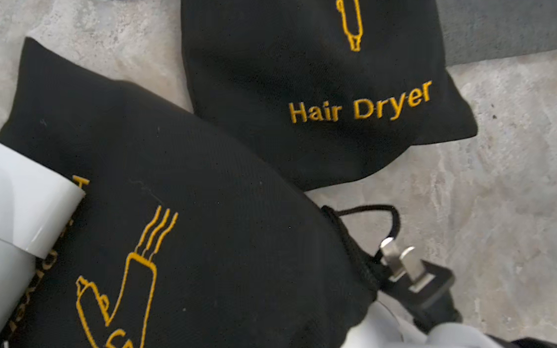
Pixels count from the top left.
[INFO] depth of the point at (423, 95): 21.7 centimetres
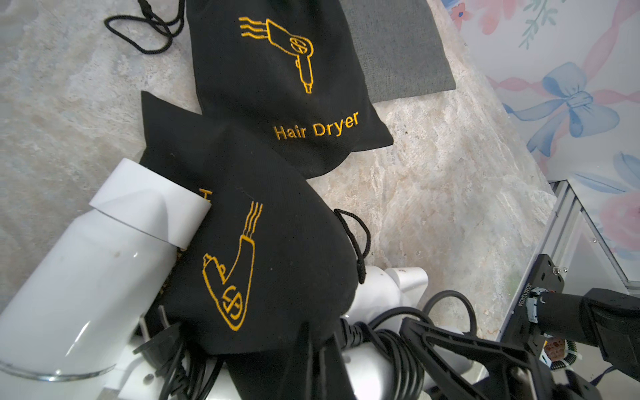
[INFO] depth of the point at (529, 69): 44.6 centimetres
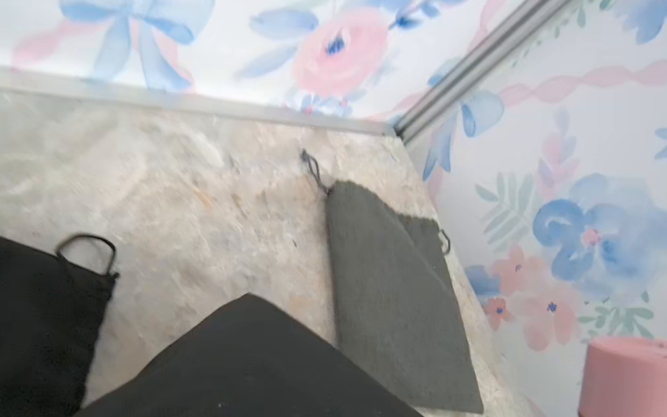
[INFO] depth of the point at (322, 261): 50.7 centimetres
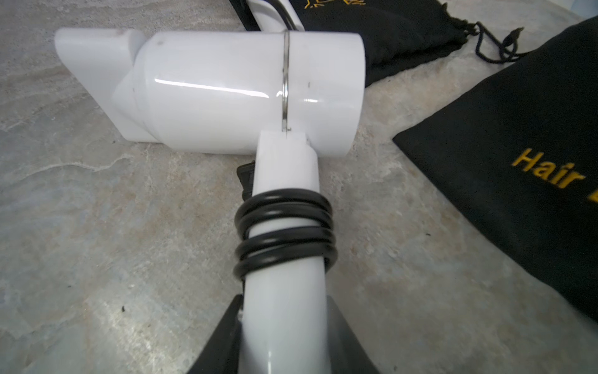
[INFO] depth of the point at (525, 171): 15.7 centimetres
